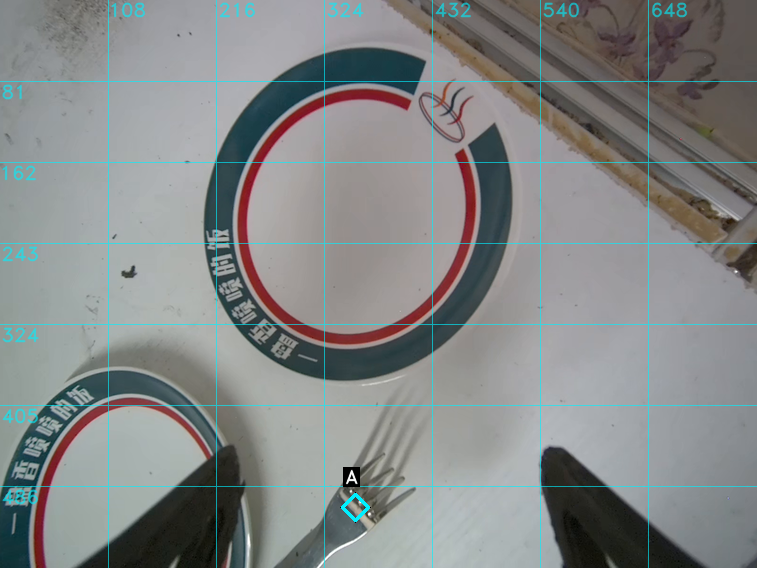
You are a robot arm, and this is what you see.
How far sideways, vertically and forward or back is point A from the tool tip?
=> That's 0.016 m to the left, 0.088 m down and 0.038 m forward.
